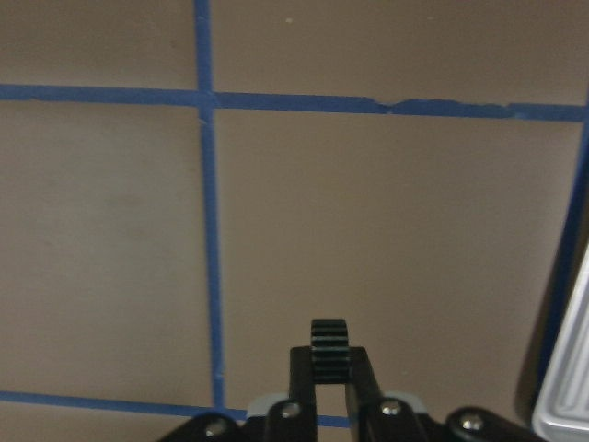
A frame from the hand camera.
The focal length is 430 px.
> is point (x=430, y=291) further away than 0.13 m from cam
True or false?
True
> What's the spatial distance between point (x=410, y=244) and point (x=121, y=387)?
Approximately 0.254 m
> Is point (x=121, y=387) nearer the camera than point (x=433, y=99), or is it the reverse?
Point (x=433, y=99)
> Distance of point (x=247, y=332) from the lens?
Approximately 0.322 m
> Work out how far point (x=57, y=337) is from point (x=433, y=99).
Approximately 0.327 m
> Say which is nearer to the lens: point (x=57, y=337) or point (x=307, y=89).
Point (x=307, y=89)
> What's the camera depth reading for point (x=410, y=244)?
Approximately 0.295 m
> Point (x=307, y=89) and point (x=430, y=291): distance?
Approximately 0.162 m
